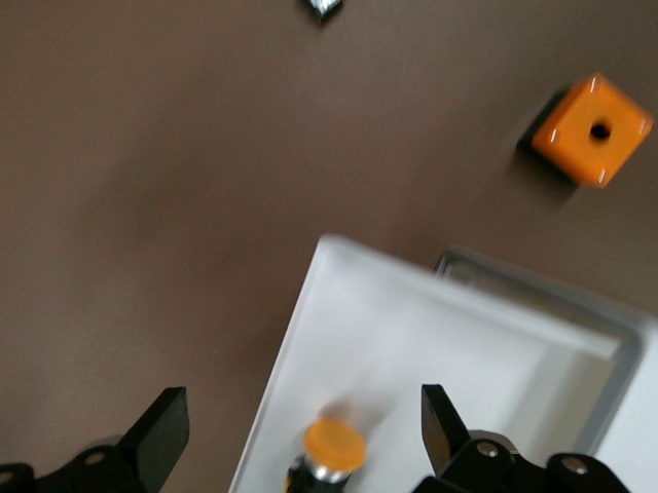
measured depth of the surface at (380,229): 45.6 centimetres
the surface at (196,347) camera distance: 47.3 centimetres
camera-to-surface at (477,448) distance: 10.5 centimetres
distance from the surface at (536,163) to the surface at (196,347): 44.7 centimetres
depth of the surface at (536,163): 44.5 centimetres
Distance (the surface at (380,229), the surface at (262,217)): 13.5 centimetres
